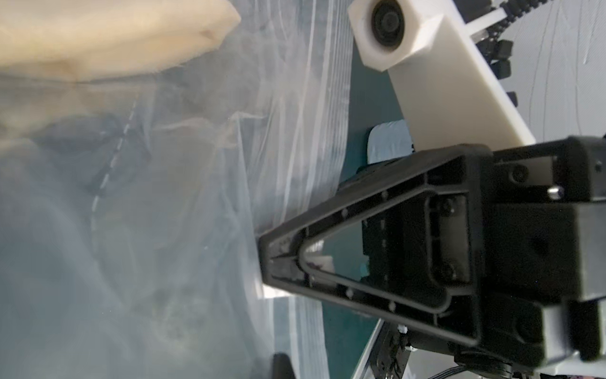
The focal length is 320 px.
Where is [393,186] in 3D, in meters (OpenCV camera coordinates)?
(0.035, -0.001, 0.131)

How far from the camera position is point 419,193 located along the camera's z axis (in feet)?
0.417

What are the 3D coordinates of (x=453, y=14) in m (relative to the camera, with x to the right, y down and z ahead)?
(0.053, -0.058, 0.123)

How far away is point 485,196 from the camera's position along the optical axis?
0.399 ft

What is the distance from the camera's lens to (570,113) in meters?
0.532

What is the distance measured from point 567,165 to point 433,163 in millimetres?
38

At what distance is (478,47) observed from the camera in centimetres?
13.0

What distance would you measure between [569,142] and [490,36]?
0.048 m

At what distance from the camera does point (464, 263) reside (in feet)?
0.401

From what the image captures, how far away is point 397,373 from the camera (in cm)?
40.1

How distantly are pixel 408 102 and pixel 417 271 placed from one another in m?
0.068

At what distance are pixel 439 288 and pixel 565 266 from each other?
38 mm

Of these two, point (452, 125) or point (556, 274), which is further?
point (452, 125)

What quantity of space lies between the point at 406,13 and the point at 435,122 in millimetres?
43

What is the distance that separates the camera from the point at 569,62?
0.511 m

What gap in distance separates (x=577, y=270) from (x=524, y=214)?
21 millimetres

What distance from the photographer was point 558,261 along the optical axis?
0.112 meters

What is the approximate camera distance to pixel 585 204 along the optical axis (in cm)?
10.7

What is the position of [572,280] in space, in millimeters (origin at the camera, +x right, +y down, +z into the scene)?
(85, 27, 110)
